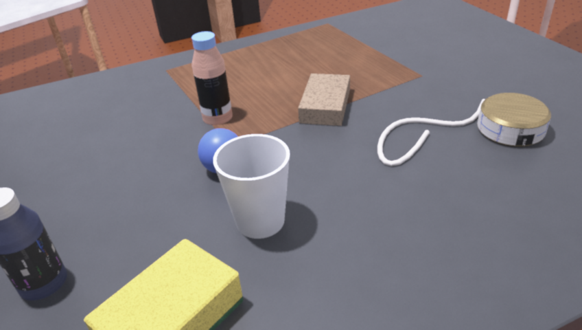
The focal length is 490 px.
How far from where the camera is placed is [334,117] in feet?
2.244

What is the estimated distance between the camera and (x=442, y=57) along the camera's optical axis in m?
0.839

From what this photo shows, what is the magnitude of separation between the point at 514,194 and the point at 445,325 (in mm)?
204

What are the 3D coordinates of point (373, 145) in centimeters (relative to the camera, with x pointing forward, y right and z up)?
(65.1, 10.9, 2.6)

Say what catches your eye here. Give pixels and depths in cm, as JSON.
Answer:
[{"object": "cup", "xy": [255, 194], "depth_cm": 48.0}, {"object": "bottle", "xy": [211, 80], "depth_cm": 66.9}, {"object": "can", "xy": [513, 119], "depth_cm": 61.6}, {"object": "box", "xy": [324, 100], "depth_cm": 69.8}]

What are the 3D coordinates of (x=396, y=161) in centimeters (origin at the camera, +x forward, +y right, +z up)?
(61.0, 13.1, 0.5)

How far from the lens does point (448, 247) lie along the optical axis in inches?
19.79

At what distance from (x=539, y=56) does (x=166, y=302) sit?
2.363ft

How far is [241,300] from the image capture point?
463 millimetres

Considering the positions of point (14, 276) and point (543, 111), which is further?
point (543, 111)

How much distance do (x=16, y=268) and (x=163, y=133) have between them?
0.297 m

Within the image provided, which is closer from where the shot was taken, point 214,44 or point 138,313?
point 138,313

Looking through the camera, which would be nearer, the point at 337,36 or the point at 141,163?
the point at 141,163

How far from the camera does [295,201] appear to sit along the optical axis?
1.878ft

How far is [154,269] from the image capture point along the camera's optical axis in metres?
0.450

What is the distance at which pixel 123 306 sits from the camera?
0.420m

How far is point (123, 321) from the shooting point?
40.8cm

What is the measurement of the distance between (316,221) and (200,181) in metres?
0.163
